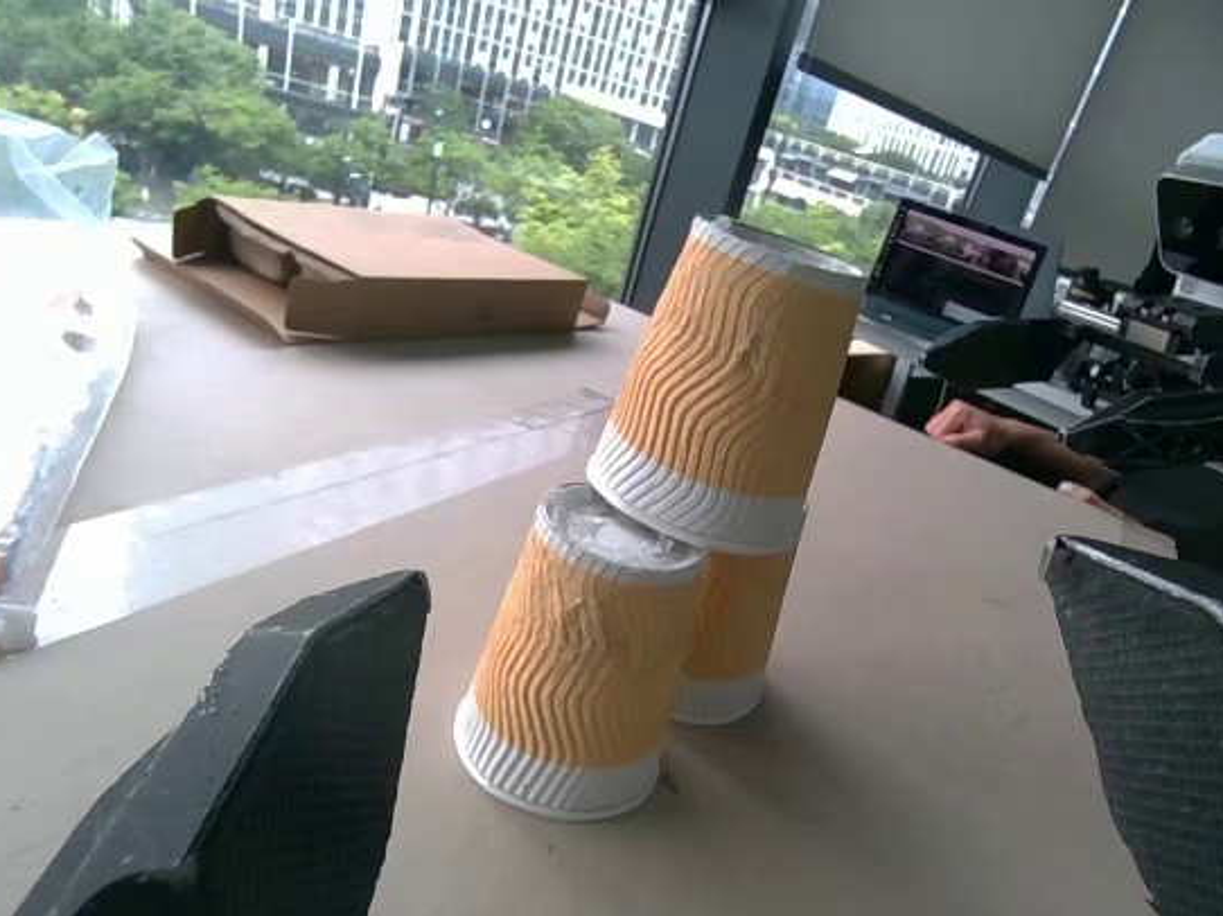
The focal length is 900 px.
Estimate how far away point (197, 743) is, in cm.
6.5
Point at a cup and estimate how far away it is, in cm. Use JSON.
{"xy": [562, 716], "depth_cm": 25.3}
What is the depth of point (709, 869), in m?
0.261
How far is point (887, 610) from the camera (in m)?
0.451
